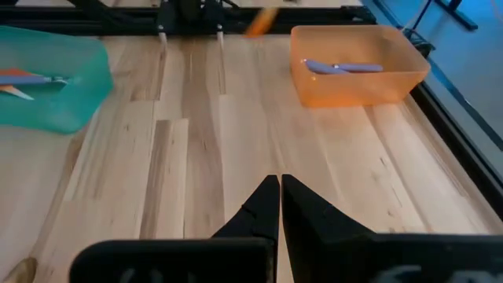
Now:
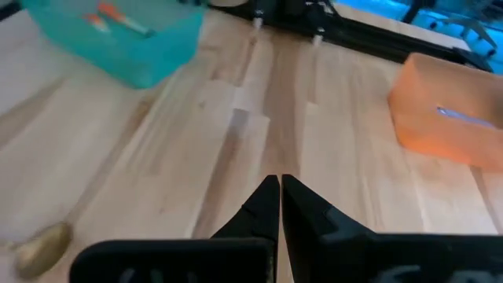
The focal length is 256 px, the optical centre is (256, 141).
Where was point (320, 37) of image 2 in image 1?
[221, 33]
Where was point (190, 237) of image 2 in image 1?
[139, 234]
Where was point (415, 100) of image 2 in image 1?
[301, 67]
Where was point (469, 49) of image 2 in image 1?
[358, 3]
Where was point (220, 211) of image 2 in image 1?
[159, 207]
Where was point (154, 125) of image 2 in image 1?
[88, 157]
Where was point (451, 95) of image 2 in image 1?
[341, 51]
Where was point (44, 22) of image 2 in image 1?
out of view
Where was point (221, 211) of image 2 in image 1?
[160, 208]
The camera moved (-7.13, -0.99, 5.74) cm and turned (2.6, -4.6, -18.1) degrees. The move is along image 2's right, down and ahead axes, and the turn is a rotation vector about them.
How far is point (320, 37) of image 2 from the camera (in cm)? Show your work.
Match in image 1: (221, 33)
Lens distortion: small
Without the rotation = (221, 33) rotated by (-2.6, 4.6, 18.1) degrees = (275, 44)
Disparity in x = 275 - 320 = -45 px
Pixels from centre = 275 - 256 = 19 px
Depth = (focal length * move right - pixels from centre * move ahead) / disparity = (256 * (-7.13) - 19 * 5.74) / (-45) = (-1825.28 - 109.06) / (-45) = -1934.34 / (-45) = 43.0 cm
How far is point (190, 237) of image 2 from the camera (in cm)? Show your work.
Match in image 1: (139, 234)
Lens distortion: small
Without the rotation = (139, 234) rotated by (-2.6, 4.6, 18.1) degrees = (137, 206)
Disparity in x = 137 - 190 = -53 px
Pixels from centre = 137 - 256 = -119 px
Depth = (focal length * move right - pixels from centre * move ahead) / disparity = (256 * (-7.13) - (-119) * 5.74) / (-53) = (-1825.28 - (-683.06)) / (-53) = -1142.22 / (-53) = 21.6 cm
